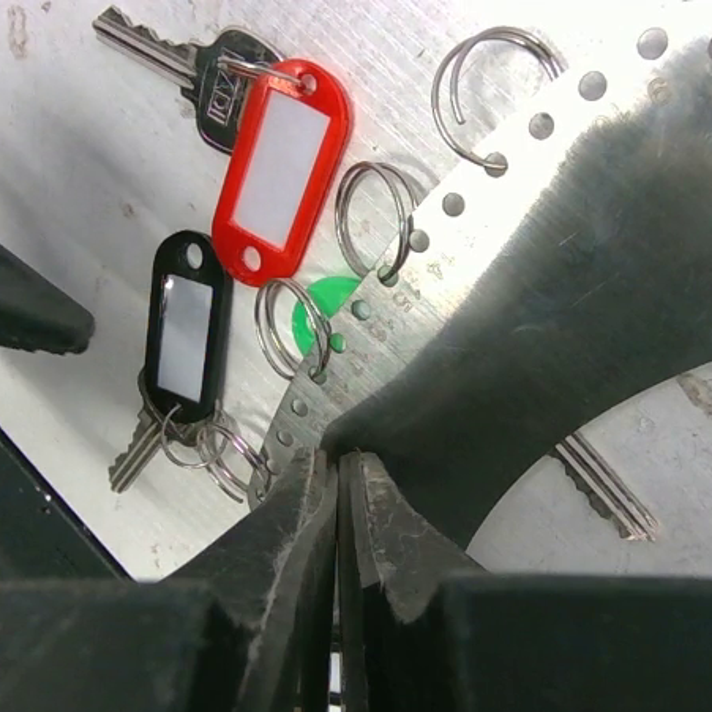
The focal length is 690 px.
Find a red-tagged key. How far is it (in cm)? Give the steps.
Location: (297, 109)
Edges: (238, 279), (317, 66)
Span in the image = √((317 - 238)² + (279 - 66)²) = 227 px
Real span ≈ 4.8 cm
Depth = focal length · real span / span in the image = 690 · 4.8 / 227 = 14.6 cm
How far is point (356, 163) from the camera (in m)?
0.138
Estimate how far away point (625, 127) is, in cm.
11.0
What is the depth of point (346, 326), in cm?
14.4
